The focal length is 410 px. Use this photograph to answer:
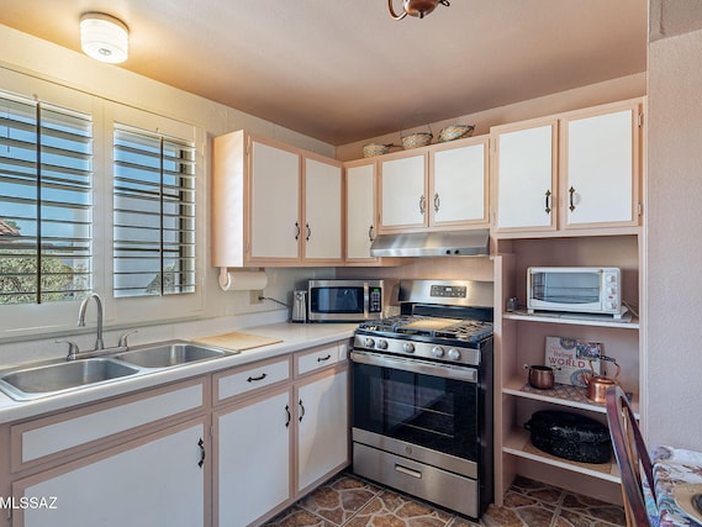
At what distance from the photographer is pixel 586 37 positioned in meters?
1.89

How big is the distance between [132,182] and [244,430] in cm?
139

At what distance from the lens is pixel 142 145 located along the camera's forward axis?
2.19 m

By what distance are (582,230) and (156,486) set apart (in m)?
2.27

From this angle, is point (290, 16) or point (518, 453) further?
point (518, 453)

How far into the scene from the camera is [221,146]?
2.48m

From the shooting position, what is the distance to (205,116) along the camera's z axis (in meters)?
2.51

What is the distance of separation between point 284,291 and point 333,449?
1142 mm

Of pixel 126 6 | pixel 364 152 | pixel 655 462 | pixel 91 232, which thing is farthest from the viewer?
pixel 364 152

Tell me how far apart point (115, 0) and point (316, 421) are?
7.16 feet

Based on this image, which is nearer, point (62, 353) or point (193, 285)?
point (62, 353)

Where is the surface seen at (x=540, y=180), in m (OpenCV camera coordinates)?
(1.02, -0.44, 2.22)

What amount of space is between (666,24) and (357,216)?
196cm

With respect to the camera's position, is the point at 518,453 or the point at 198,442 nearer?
the point at 198,442

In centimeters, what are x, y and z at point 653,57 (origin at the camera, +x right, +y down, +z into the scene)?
(104, -71, 143)

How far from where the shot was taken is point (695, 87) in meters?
1.37

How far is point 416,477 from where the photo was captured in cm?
231

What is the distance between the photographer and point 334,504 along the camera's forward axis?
2270mm

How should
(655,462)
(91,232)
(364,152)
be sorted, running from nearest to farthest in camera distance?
(655,462) < (91,232) < (364,152)

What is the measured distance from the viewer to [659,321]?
1417 millimetres

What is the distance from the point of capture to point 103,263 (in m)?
2.02

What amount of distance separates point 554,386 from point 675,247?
1241mm

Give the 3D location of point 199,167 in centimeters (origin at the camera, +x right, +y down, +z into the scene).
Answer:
(-92, -58, 245)
